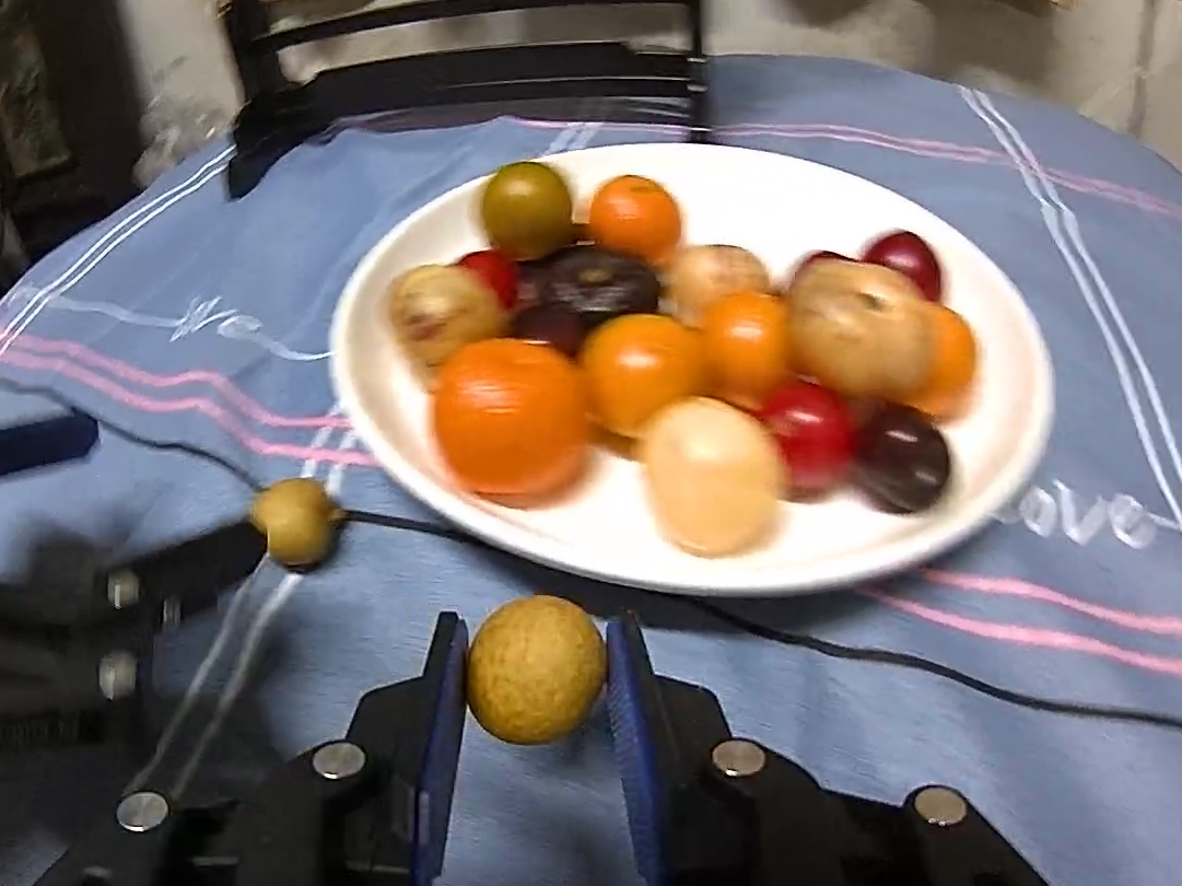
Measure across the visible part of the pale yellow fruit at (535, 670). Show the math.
Actual span ≈ 2.7 cm
Endpoints: (535, 596), (535, 744)
Span in pixels = 744 − 596 = 148 px
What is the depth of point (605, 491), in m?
0.20
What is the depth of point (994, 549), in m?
0.17
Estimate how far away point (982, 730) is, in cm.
13.3
